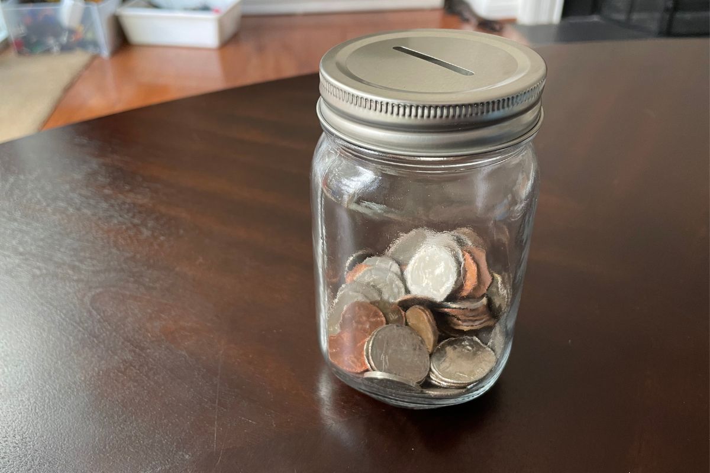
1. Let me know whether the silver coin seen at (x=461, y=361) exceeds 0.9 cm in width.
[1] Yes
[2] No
1
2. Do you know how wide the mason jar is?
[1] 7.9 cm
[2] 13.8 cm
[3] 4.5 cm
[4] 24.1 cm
1
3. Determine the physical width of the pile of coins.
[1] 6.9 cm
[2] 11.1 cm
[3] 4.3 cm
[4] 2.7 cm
1
